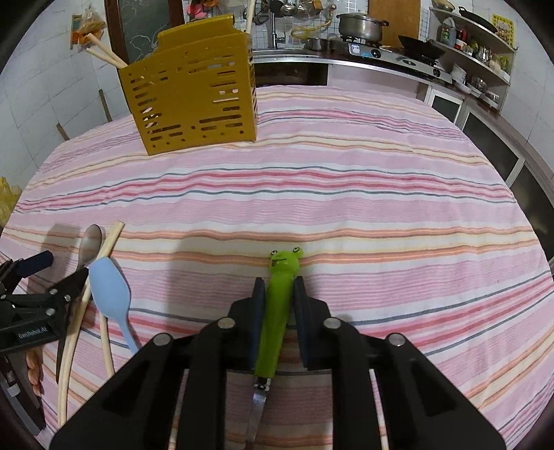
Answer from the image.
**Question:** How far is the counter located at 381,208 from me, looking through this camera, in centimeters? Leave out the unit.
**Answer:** 16.1

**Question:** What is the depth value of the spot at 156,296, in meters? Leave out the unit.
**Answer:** 0.123

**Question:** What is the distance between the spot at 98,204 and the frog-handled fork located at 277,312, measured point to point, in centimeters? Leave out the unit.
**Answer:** 23.8

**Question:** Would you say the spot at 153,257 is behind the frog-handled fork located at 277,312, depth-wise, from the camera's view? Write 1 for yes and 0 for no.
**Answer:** 1

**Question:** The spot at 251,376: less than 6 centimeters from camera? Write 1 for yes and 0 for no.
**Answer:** 0

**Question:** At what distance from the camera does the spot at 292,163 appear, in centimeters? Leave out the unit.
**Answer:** 19.8

